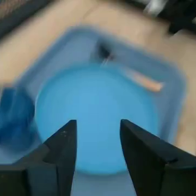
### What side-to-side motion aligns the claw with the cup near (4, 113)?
Left by 11.9 cm

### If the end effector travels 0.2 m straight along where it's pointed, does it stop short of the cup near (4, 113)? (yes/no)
No

